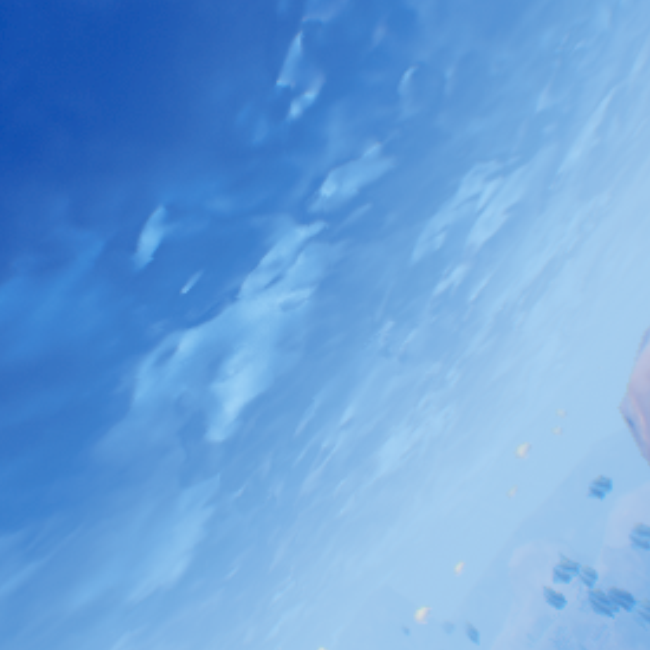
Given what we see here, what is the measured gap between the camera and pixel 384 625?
48563 mm

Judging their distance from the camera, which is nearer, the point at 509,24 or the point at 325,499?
the point at 509,24

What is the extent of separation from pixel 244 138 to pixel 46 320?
4.60 meters

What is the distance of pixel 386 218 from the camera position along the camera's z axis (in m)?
19.8

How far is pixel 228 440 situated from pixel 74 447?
6267 millimetres

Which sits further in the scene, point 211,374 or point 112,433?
point 211,374

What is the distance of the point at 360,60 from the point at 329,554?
3115 cm

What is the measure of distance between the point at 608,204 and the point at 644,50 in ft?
41.0

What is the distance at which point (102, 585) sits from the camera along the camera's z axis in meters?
20.1

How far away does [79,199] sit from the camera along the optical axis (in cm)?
1091

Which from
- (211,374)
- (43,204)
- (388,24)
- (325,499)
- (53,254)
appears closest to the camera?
(43,204)

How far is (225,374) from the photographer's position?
18.1m

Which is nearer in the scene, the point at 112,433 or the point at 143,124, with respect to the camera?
the point at 143,124

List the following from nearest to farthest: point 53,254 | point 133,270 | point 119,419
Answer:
point 53,254 → point 133,270 → point 119,419

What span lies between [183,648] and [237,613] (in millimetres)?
3648

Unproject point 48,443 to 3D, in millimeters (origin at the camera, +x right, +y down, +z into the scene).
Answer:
(-5330, 2259, 14071)

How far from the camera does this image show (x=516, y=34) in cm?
1901

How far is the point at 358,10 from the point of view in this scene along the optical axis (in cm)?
1341

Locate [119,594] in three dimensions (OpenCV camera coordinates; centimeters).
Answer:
(-600, 776, 2139)

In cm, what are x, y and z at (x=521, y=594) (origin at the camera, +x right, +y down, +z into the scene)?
(886, 1244, 3580)

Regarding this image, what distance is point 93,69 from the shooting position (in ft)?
31.9

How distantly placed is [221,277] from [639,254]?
50846 millimetres

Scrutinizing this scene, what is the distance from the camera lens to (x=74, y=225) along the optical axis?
1115 centimetres
